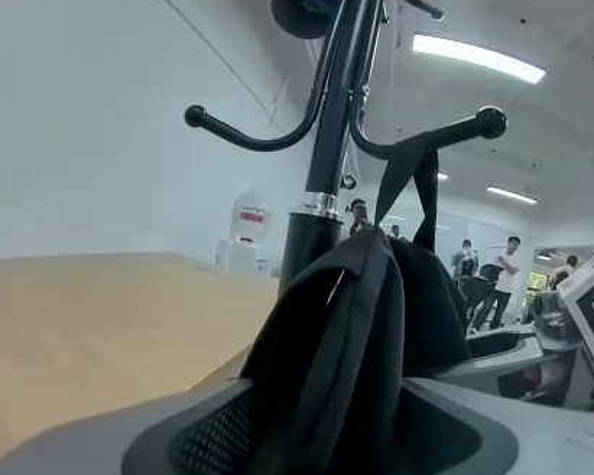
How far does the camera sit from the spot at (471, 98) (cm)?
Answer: 250.5 centimeters
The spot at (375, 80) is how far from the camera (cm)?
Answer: 291.0 centimeters
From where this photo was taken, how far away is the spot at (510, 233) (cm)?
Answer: 384.6 centimeters
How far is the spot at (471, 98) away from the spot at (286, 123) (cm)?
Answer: 281.8 centimeters
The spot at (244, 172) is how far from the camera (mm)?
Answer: 1902 millimeters
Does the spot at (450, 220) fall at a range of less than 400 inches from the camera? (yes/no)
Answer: Yes
